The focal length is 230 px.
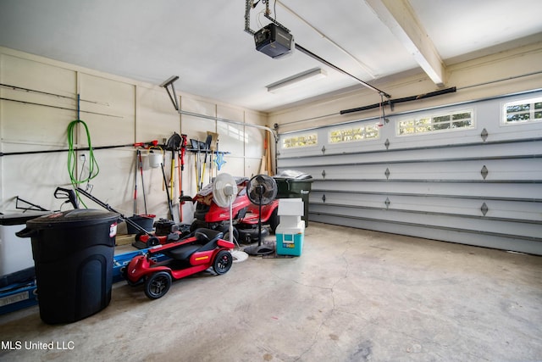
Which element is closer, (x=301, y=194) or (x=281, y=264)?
(x=281, y=264)

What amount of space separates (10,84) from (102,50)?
1358 mm

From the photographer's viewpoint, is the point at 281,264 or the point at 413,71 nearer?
the point at 281,264

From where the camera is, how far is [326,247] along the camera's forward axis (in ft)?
12.3

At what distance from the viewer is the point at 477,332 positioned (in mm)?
1717

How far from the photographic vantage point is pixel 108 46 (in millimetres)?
3408

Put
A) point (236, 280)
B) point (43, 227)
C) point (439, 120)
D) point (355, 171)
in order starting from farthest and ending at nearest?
1. point (355, 171)
2. point (439, 120)
3. point (236, 280)
4. point (43, 227)

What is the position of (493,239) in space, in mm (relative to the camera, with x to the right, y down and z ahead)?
(3558, 935, 3703)

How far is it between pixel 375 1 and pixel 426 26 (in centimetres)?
143

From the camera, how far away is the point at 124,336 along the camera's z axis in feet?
5.51

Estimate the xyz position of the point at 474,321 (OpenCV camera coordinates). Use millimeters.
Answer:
(1624, 1121, 1845)

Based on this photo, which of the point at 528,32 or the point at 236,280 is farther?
the point at 528,32

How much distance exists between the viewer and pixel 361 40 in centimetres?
333

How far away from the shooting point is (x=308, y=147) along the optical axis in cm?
611

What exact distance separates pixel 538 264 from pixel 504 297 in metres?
1.48

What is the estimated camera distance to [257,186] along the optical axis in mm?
3506

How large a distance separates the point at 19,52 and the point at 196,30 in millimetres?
2784

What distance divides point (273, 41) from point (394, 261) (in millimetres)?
3104

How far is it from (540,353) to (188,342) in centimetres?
233

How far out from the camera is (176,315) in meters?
1.94

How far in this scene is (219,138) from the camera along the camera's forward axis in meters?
5.91

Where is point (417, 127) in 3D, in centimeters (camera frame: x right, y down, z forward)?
(282, -102, 443)

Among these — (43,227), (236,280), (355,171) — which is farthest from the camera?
(355,171)
